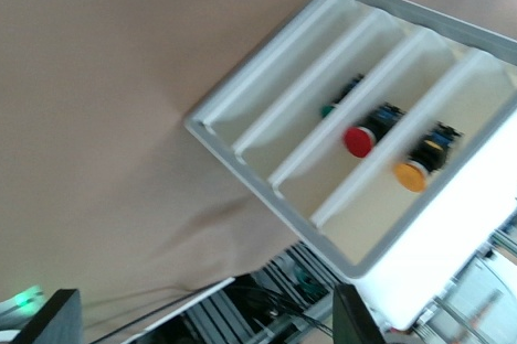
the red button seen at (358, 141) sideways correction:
Right 15 cm
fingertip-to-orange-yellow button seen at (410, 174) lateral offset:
Right 20 cm
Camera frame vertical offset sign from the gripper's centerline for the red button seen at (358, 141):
Up
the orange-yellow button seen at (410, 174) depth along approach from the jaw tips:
29 cm
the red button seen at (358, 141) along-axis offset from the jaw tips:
32 cm
